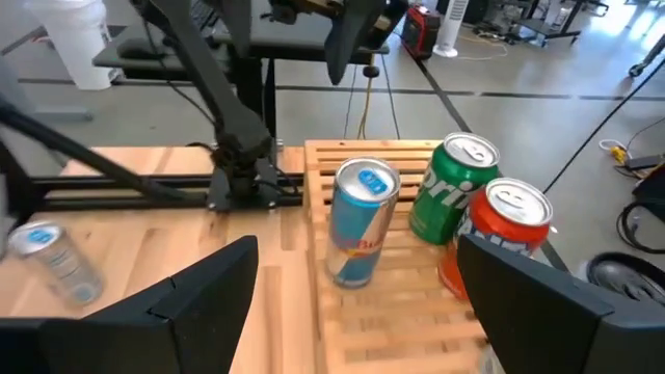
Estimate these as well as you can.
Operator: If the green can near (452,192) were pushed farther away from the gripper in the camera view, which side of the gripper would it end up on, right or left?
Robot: right
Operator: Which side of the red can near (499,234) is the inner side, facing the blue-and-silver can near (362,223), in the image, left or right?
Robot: left
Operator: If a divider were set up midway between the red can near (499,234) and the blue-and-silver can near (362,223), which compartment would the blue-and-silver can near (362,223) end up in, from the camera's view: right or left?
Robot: left
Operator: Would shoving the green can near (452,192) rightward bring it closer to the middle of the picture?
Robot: no
